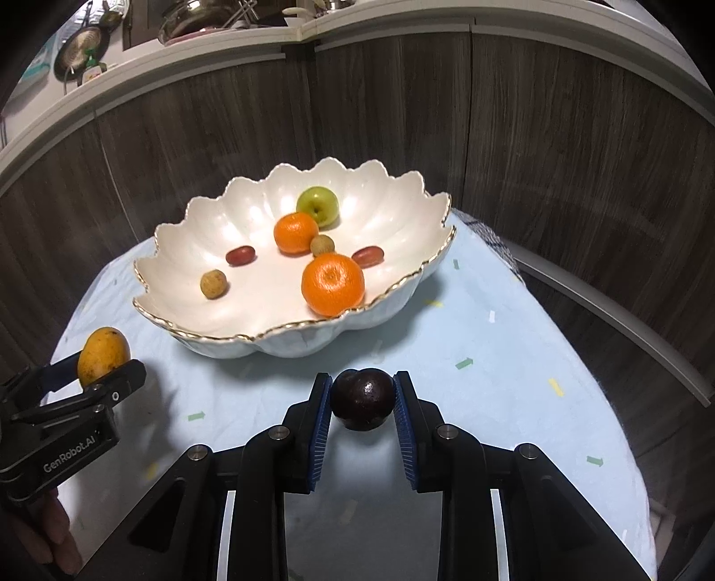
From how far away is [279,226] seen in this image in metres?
0.25

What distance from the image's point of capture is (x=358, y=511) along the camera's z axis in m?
0.12

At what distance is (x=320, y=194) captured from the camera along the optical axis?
0.28 meters

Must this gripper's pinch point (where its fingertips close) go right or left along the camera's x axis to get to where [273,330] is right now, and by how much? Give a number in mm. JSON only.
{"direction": "left", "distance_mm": 41}

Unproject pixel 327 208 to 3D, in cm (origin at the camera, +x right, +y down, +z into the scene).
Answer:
(-3.6, -10.6, 27.8)

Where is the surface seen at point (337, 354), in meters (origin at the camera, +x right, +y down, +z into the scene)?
(-0.017, 0.033, 0.191)

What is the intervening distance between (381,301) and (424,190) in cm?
16.3

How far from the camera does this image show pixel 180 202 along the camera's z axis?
1.369 feet

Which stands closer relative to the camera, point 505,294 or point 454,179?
point 505,294

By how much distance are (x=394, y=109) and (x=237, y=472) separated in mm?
490

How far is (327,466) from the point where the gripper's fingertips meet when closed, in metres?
0.06

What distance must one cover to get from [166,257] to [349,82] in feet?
1.44

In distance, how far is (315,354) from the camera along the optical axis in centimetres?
19.1

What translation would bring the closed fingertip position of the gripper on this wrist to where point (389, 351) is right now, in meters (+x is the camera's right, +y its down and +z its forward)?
(0.019, -0.006, 0.060)

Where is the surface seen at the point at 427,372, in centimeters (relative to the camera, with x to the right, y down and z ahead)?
(4.4, 4.3, 17.4)

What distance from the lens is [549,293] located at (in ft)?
1.15

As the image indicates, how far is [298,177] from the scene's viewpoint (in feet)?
1.03

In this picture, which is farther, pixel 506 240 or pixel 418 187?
pixel 506 240

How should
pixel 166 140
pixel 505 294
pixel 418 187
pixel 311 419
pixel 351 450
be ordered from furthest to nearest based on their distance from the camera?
pixel 166 140 → pixel 418 187 → pixel 505 294 → pixel 351 450 → pixel 311 419

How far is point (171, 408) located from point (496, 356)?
0.792 feet

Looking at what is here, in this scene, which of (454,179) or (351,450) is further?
(454,179)

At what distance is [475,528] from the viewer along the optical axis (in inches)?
1.53

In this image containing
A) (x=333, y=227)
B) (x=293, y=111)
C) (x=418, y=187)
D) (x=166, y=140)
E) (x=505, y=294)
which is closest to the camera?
(x=505, y=294)

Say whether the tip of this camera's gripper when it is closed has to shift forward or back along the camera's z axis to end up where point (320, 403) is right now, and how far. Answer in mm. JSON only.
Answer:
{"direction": "back", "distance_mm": 37}

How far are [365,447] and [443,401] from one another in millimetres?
55

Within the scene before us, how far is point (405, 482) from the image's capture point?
0.412 ft

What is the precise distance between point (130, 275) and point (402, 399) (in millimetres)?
393
